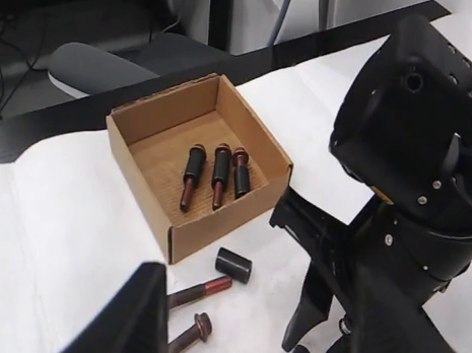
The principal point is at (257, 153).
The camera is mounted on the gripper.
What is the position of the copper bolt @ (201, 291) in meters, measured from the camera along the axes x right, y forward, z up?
[-0.044, 0.395, -0.108]
